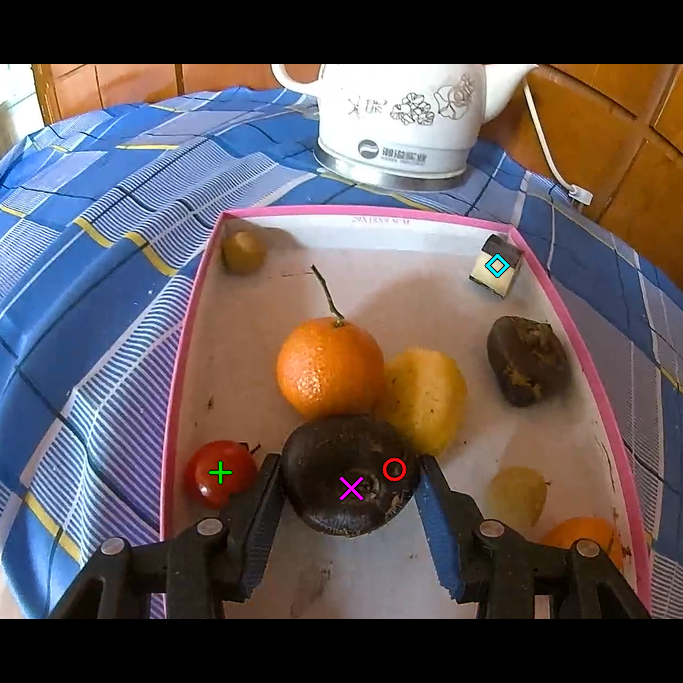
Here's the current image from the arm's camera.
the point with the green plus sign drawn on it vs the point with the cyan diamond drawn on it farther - the point with the cyan diamond drawn on it
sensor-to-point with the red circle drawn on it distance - 9.9 cm
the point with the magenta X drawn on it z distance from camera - 9.7 cm
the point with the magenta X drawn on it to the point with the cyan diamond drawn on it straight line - 14.3 cm
